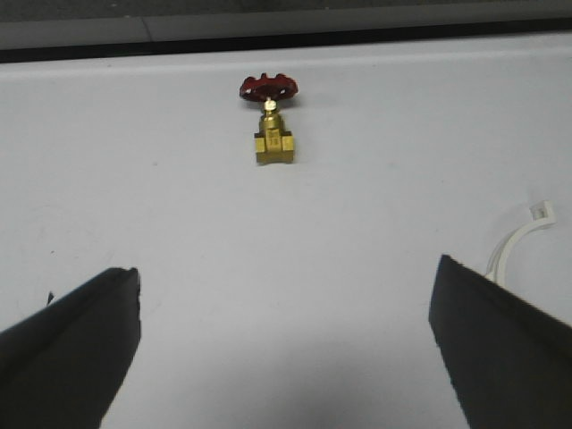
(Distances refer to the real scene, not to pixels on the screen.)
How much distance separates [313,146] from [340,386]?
202 mm

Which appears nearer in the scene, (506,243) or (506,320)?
(506,320)

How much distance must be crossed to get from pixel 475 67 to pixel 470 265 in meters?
0.202

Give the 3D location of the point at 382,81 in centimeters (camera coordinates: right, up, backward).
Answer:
(9.4, 11.0, -42.9)

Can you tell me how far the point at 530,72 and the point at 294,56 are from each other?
0.768ft

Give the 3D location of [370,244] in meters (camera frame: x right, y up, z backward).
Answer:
(0.071, -0.042, -0.371)

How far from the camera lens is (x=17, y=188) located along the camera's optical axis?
0.380 metres

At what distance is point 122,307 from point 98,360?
0.041 feet

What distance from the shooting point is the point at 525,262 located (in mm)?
368

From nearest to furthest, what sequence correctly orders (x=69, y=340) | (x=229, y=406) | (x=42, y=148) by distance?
(x=69, y=340), (x=229, y=406), (x=42, y=148)

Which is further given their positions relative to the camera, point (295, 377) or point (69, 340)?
point (295, 377)

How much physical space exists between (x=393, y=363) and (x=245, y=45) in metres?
0.319

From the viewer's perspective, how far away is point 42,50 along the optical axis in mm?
427

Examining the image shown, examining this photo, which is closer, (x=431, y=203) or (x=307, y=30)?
(x=431, y=203)

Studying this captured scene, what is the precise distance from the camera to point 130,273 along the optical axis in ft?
0.319

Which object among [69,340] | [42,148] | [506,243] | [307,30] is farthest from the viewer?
[307,30]

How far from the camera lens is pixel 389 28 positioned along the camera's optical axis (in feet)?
1.448

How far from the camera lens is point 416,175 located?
0.395 m

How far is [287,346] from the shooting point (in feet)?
1.116

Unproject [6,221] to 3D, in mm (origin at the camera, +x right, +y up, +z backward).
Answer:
(-234, -22, -369)

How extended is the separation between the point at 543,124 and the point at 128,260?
1.296 ft

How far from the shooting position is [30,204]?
14.77 inches

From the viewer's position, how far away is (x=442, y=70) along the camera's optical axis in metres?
0.436
